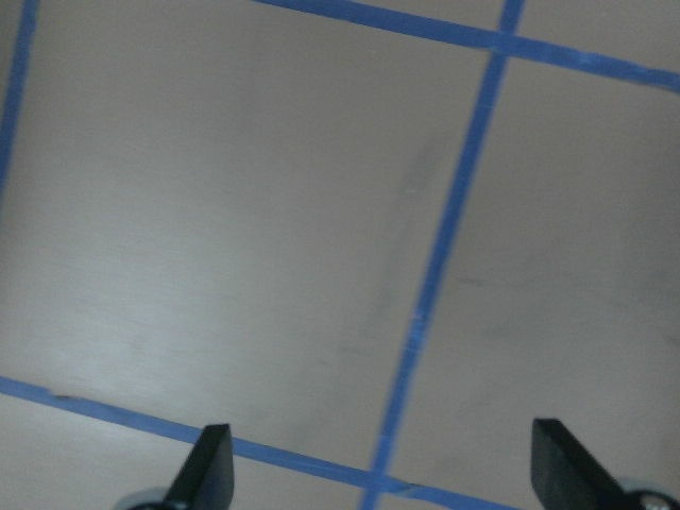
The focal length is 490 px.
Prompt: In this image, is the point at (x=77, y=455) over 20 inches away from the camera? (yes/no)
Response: no

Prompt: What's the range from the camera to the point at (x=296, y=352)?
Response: 10.9 inches

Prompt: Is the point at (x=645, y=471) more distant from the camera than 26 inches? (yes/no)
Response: no

